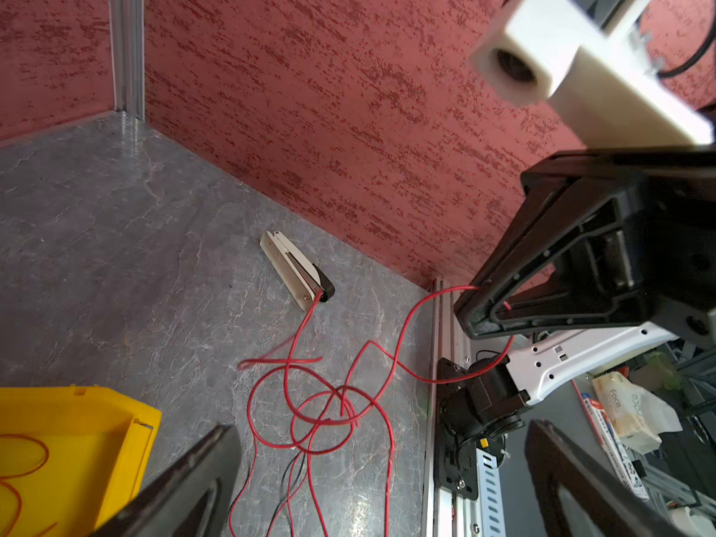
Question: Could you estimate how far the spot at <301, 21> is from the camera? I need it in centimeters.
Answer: Around 49.6 centimeters

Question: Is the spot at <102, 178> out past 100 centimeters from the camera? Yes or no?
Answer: No

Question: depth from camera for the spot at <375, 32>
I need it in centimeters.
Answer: Around 47.8 centimeters

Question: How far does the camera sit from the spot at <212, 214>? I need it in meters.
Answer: Around 0.548 meters

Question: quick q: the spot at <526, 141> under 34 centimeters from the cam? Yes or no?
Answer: No

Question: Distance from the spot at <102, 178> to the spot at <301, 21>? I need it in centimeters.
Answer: Around 38.7 centimeters

